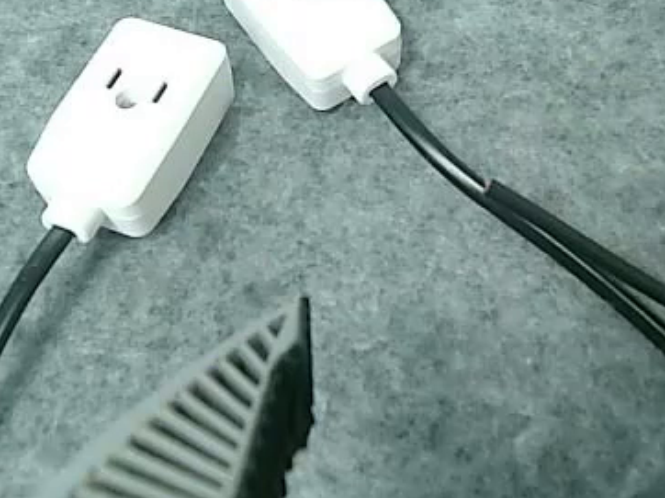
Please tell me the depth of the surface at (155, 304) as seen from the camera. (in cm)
approximately 18.9 cm
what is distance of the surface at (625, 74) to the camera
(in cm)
approximately 21.0 cm
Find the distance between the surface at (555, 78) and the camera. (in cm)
approximately 21.2 cm
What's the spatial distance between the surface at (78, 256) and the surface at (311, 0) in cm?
approximately 8.1 cm
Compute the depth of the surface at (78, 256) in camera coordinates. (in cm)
approximately 19.5 cm
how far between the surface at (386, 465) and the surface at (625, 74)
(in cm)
approximately 11.7 cm
